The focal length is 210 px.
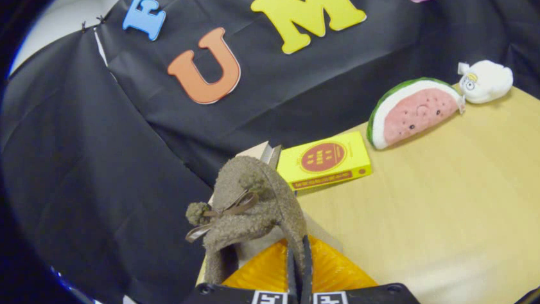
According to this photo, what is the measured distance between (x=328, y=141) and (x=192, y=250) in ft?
2.991

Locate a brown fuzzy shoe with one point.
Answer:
(250, 205)

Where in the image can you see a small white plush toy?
[485,80]

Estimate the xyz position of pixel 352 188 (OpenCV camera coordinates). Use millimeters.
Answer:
(208, 111, 496)

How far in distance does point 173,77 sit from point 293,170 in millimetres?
748

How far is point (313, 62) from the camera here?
2.307ft

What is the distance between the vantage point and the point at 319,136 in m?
0.880

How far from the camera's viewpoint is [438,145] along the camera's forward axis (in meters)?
0.395

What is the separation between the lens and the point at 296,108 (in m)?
0.828

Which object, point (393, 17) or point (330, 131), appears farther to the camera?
point (330, 131)

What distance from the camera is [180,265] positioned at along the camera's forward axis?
81.4 cm

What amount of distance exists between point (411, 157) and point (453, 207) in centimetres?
21.1

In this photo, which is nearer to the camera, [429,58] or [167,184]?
[429,58]

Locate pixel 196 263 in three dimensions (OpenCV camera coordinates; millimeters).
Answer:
(-419, 666, 884)

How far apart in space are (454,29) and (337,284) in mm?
1028

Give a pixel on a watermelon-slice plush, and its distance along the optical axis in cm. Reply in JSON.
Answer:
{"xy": [414, 112], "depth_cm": 43.0}

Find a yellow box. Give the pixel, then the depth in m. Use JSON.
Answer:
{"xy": [328, 160], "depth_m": 0.548}

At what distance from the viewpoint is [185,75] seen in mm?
826

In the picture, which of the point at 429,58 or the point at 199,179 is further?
the point at 199,179

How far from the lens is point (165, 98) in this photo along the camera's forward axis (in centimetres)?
89.8

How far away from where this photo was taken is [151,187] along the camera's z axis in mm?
870

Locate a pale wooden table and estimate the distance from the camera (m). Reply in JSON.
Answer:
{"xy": [469, 200], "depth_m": 0.243}
